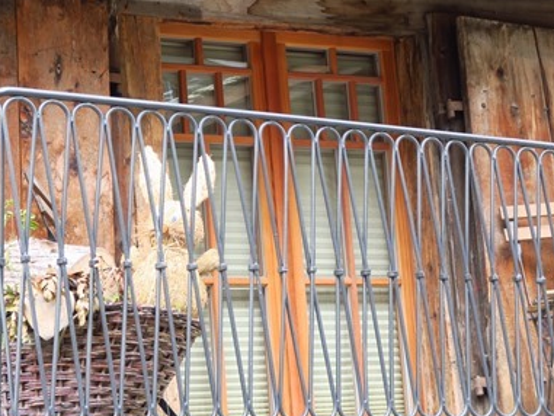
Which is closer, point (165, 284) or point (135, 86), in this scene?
point (165, 284)

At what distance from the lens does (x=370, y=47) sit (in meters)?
6.52

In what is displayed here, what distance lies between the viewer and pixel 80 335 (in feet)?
15.1

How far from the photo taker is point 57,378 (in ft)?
14.8

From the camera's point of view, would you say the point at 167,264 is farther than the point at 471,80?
No

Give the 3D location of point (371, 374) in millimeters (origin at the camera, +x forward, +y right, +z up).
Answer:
(6300, 397, -699)

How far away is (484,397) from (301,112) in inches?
55.6

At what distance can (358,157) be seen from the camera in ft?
21.2

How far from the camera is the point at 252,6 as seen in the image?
20.4 feet

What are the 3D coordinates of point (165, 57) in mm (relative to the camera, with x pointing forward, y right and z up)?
(6183, -462, 621)

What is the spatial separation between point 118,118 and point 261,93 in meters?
0.73

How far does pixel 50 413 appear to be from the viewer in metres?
4.27

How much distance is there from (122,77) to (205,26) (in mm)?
498

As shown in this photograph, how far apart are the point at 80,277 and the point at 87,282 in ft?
0.10

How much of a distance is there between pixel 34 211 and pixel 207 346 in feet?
3.72

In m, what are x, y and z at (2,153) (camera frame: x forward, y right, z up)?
(4.37, -0.80, 0.16)

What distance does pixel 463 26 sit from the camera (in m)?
6.43

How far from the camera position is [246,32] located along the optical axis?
20.6 feet

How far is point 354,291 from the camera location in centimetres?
614

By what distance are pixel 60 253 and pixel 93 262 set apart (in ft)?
0.34
